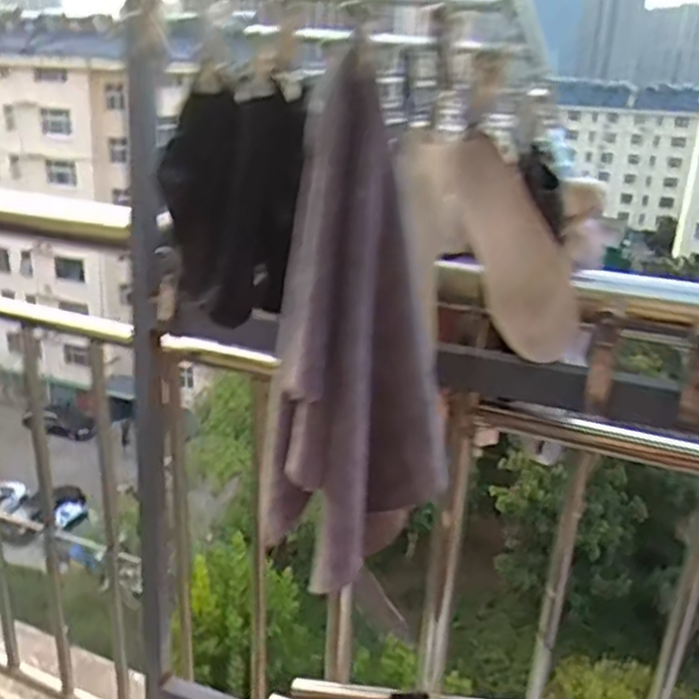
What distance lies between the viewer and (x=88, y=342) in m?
1.026

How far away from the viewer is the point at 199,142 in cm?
64.2

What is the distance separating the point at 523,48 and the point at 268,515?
1.509 ft

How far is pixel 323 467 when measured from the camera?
1.806 ft

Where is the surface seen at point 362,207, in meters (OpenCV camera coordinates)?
(0.010, -0.104, 0.510)

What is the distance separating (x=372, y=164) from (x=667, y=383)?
1.180 feet

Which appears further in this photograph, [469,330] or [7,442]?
[7,442]

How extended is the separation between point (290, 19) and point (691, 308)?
452mm

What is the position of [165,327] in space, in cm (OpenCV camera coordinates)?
(-23.4, -2.8, 88.9)

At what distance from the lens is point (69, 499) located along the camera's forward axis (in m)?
1.224

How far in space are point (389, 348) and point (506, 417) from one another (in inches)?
11.71

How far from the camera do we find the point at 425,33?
1.659ft

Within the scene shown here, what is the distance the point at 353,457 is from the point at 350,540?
6.7 cm

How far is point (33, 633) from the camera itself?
156.6cm

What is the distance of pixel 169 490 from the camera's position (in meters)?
1.028

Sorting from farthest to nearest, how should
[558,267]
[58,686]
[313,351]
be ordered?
[58,686]
[558,267]
[313,351]

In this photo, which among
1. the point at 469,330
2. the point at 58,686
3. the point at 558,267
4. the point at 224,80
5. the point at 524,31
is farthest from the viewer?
the point at 58,686

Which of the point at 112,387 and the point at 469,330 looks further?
the point at 112,387

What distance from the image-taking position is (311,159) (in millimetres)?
509

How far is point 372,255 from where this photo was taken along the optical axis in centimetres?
51.6

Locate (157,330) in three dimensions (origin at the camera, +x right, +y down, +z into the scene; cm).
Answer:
(-24.4, -2.5, 89.0)

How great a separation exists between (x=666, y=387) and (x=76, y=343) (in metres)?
0.798

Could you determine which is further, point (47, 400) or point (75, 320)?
point (47, 400)
